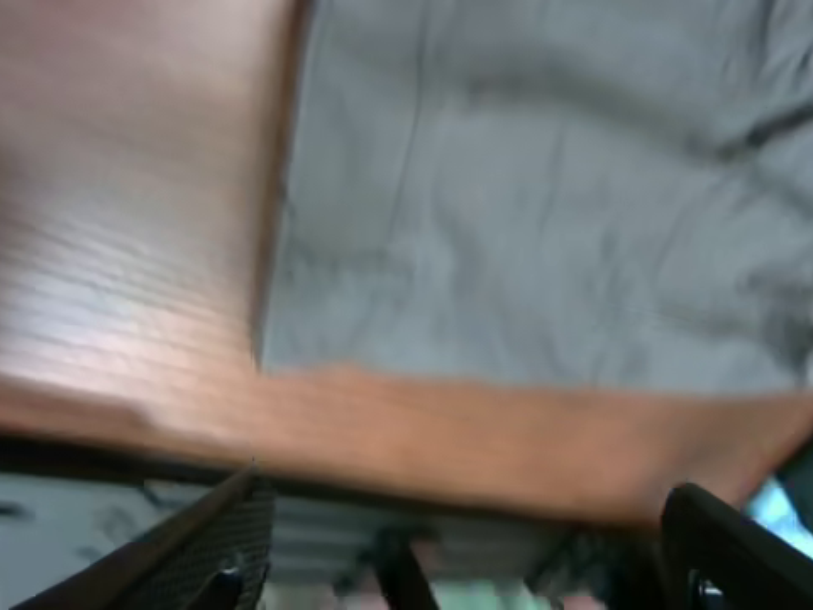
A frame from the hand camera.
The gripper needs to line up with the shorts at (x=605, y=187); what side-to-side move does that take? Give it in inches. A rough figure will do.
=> 3 in right
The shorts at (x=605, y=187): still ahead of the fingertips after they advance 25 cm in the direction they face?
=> Nope
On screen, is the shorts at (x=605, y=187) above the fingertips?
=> Yep
